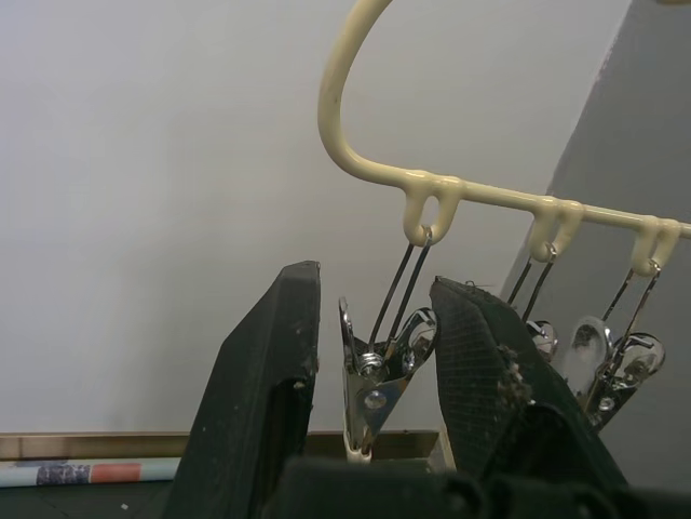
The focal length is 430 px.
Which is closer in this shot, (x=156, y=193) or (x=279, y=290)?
(x=279, y=290)

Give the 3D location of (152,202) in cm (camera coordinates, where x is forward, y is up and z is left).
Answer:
(60.8, 8.1, 27.7)

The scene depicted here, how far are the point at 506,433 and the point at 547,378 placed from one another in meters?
0.010

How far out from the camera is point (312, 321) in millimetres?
74

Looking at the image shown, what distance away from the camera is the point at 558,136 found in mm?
675

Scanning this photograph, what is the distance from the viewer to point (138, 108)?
54.2cm

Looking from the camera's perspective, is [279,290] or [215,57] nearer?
[279,290]

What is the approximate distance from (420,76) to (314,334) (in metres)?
0.577

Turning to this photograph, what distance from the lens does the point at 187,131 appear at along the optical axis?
0.568 m

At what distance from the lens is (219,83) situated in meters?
0.544

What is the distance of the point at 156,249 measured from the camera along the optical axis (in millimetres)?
640

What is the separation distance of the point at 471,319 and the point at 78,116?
0.609 m

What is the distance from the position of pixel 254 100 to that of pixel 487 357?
1.837ft

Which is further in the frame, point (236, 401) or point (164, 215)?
point (164, 215)

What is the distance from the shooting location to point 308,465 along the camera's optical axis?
0.156ft

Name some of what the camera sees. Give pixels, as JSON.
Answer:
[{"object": "endmost clip", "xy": [373, 385]}]

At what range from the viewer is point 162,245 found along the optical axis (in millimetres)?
640

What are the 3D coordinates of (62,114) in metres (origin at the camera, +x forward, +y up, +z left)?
(0.526, 0.182, 0.355)
